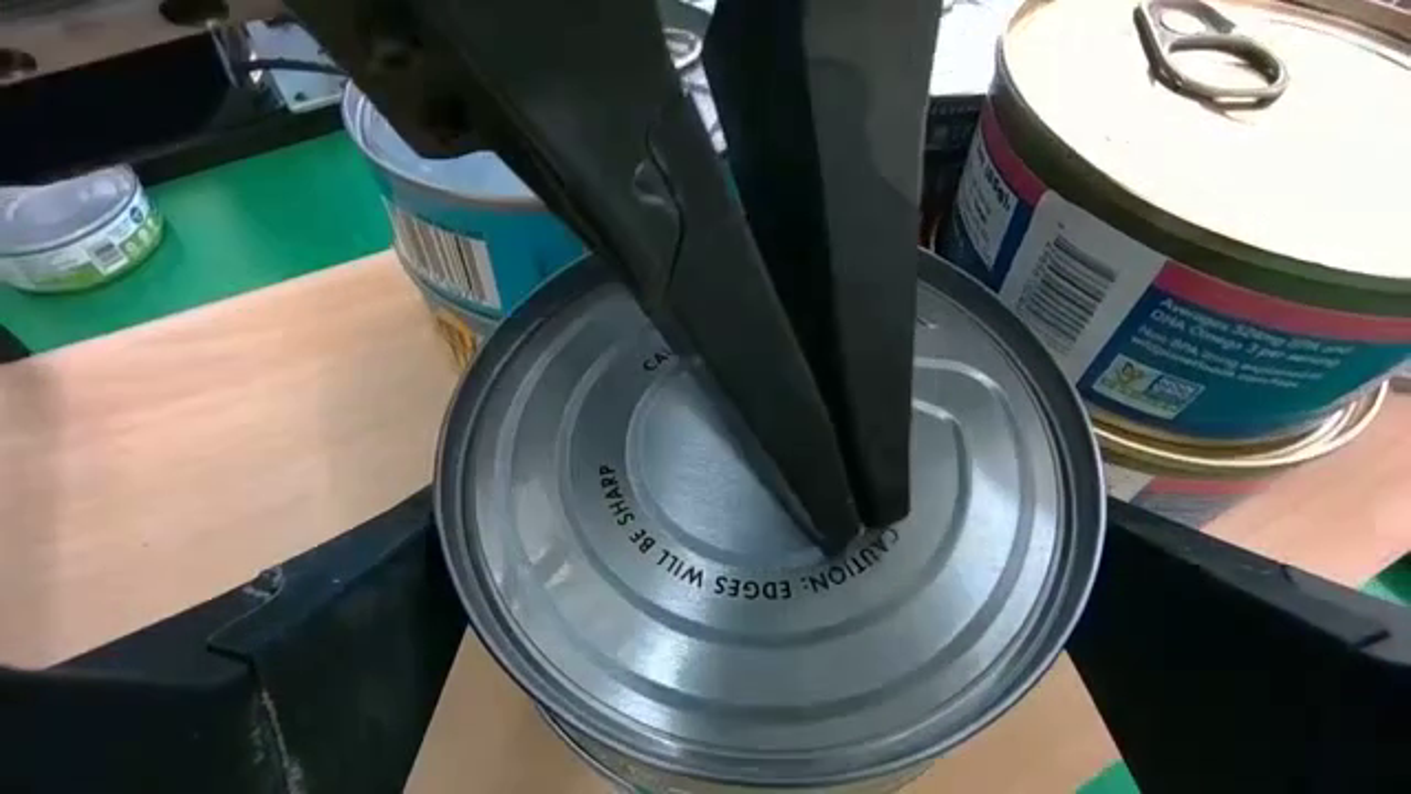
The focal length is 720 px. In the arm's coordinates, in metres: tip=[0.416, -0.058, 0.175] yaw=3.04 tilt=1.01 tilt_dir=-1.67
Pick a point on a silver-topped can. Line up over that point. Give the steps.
Silver-topped can: pixel (578, 519)
Spot straight below the gripper: (773, 520)
Gap right in the picture ≈ -0.025 m
Gap up in the picture ≈ -0.012 m
Picture right, in the arm's axes = (cos(yaw), sin(yaw)) = (cos(3.04), sin(3.04)) = (-0.995, 0.101)
Picture up, in the arm's axes = (-sin(yaw), cos(yaw)) = (-0.101, -0.995)
Move = gap right · picture right + gap up · picture up = -0.025 · (-0.995, 0.101) + (-0.012) · (-0.101, -0.995) = (0.026, 0.009) m
Target = tip + move = (0.416, -0.058) + (0.026, 0.009) = (0.442, -0.049) m
Length of the move = √(0.026² + 0.009²) = 0.028 m
Lined up before the move (within 0.02 m)? 0.028 ≥ 0.02, so no
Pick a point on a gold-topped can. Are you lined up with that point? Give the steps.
Gold-topped can: pixel (1202, 221)
Spot straight below the gripper: (773, 520)
Gap right in the picture ≈ 0.053 m
Gap up in the picture ≈ 0.021 m
Picture right, in the arm's axes = (cos(yaw), sin(yaw)) = (cos(3.04), sin(3.04)) = (-0.995, 0.101)
Picture up, in the arm's axes = (-sin(yaw), cos(yaw)) = (-0.101, -0.995)
Move = gap right · picture right + gap up · picture up = 0.053 · (-0.995, 0.101) + 0.021 · (-0.101, -0.995) = (-0.055, -0.016) m
Target = tip + move = (0.416, -0.058) + (-0.055, -0.016) = (0.361, -0.074) m
Length of the move = √((-0.055)² + (-0.016)²) = 0.057 m
Lined up (within 0.02 m)? 0.057 ≥ 0.02, so no
